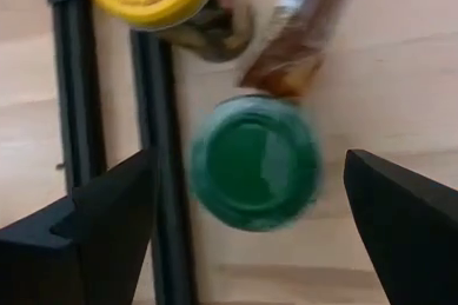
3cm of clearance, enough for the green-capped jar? no
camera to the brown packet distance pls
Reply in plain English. Close to 12.7cm.
